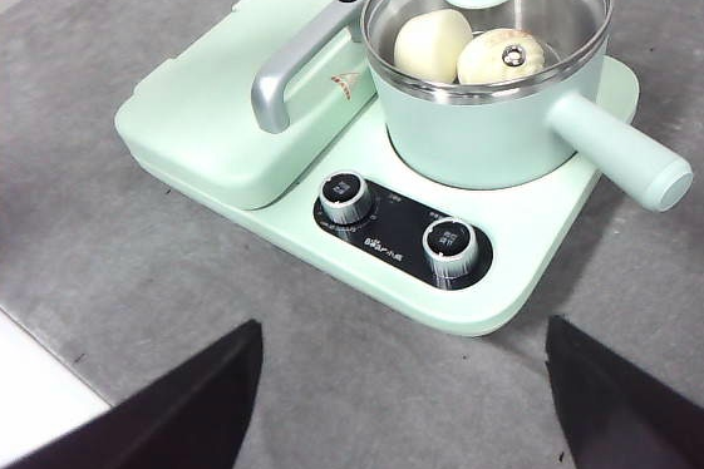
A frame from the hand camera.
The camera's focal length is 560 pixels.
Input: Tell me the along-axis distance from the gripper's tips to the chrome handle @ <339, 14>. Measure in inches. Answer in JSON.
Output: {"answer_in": 12.9}
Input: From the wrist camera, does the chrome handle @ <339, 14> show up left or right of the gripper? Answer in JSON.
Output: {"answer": "left"}
